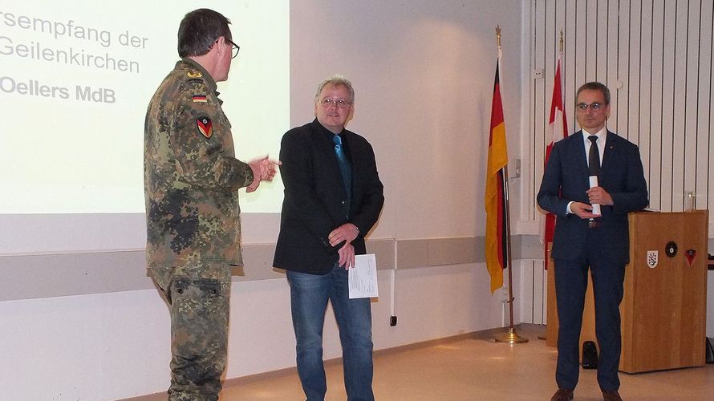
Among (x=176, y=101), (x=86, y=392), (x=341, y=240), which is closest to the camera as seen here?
(x=176, y=101)

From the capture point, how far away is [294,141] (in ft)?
9.91

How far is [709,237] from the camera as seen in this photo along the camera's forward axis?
17.6 feet

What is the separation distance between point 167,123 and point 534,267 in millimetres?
4777

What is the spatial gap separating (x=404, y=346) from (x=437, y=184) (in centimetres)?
129

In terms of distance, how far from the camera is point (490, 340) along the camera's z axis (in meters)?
5.81

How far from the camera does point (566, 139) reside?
378cm

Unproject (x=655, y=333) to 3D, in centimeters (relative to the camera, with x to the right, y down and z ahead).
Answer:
(190, 84, 451)

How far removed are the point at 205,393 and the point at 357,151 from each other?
1.31 metres

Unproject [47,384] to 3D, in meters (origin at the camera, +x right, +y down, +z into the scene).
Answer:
(-1.46, 0.87, 3.34)

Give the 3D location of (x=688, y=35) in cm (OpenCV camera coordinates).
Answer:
(257, -128, 549)

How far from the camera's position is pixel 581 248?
11.5 feet

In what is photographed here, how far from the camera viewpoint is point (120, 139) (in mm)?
3588

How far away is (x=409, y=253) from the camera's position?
5.20 metres

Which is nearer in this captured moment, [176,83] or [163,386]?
[176,83]

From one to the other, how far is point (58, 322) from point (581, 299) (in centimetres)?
255

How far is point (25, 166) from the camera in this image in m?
3.22

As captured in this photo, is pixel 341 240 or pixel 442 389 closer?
pixel 341 240

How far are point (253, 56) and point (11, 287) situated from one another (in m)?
1.85

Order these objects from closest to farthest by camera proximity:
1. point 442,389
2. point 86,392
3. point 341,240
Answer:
1. point 341,240
2. point 86,392
3. point 442,389

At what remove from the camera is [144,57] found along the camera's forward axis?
3.68 meters

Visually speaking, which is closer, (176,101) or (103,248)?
(176,101)

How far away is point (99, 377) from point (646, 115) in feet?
14.8
